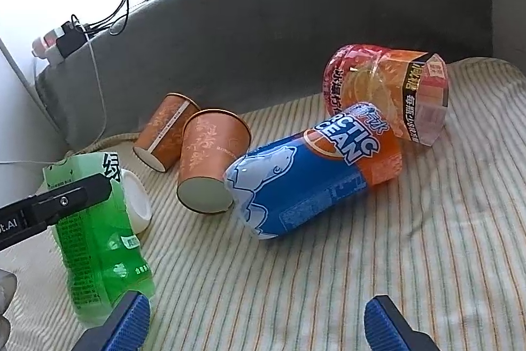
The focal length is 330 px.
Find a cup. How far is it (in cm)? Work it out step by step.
Position in the image: (218, 137)
Edge pixels: (204, 213), (221, 110)
Span in the image = √((221 - 204)² + (213 - 110)²) = 104 px
Real span ≈ 10.2 cm
Depth = focal length × real span / span in the image = 330 × 10.2 / 104 = 32.4 cm
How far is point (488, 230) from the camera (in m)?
0.179
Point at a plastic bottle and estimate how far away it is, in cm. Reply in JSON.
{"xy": [99, 245], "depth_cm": 19.6}
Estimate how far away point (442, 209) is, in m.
0.208
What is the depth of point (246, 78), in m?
0.461
